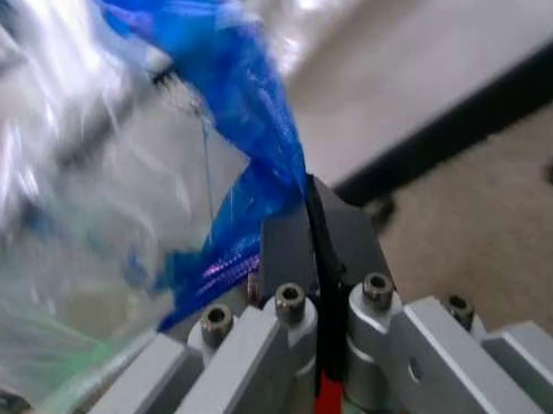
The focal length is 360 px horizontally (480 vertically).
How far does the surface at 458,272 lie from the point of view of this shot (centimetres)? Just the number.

35.8

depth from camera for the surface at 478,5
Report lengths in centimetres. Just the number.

36.9

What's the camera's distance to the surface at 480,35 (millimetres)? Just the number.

383

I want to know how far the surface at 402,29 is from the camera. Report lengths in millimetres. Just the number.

415

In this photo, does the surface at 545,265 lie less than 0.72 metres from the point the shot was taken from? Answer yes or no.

Yes.

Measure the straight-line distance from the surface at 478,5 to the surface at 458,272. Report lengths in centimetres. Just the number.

20.7

